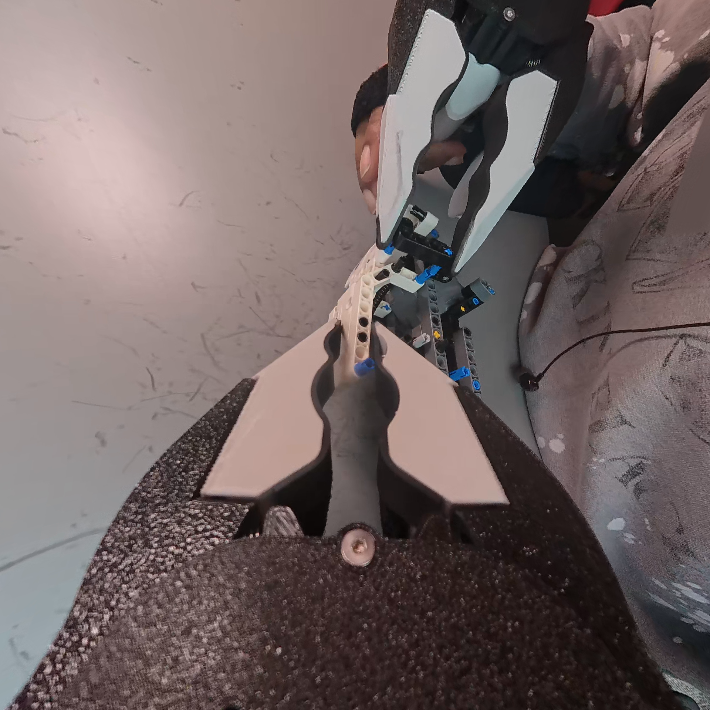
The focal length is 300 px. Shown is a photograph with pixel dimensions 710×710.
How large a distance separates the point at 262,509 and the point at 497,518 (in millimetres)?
48

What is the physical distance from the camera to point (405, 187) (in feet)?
0.451

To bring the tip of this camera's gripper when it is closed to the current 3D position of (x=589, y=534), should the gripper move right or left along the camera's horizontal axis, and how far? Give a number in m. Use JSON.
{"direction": "right", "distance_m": 0.045}

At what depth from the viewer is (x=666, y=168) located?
19.8 cm

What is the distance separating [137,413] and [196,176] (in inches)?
6.51

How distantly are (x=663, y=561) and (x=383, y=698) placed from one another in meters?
0.224

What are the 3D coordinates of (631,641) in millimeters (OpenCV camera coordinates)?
(42, 43, 45)

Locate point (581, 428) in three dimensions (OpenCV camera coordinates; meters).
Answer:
(0.159, 0.052, 0.209)

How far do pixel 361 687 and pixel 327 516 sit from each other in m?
0.145

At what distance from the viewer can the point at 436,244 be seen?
0.149 meters

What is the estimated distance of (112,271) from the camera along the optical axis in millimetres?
175

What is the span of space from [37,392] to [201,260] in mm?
109

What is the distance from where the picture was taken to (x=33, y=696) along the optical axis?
0.130ft

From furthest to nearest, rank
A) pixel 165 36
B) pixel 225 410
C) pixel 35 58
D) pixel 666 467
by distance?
pixel 165 36
pixel 35 58
pixel 666 467
pixel 225 410

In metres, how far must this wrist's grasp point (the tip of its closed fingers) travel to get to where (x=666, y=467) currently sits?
0.194

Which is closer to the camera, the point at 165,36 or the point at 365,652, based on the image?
the point at 365,652

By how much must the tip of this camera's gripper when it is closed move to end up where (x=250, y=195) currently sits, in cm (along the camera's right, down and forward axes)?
(-7.6, -10.2, 6.6)

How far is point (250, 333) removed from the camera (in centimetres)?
19.0

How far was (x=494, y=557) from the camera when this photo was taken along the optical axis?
5.4cm

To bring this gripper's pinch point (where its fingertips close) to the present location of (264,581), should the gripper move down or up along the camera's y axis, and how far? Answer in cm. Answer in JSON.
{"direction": "down", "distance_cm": 5.0}

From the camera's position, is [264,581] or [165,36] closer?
[264,581]

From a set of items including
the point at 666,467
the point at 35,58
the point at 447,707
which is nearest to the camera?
the point at 447,707

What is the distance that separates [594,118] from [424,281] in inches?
10.54

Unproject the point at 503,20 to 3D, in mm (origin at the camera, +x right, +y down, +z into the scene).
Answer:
(68, -152, 136)

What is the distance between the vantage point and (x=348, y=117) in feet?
0.896

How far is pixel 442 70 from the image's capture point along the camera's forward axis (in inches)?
5.33

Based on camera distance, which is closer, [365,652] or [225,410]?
[365,652]
